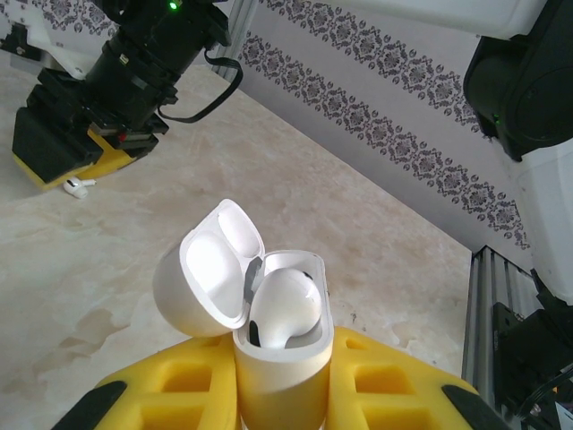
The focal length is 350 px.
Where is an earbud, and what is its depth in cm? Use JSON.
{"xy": [287, 304], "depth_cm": 7.3}
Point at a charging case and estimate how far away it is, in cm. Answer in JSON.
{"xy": [208, 279], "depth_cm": 7.8}
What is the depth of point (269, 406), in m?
0.07
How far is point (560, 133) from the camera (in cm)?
25.1
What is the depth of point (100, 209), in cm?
33.7
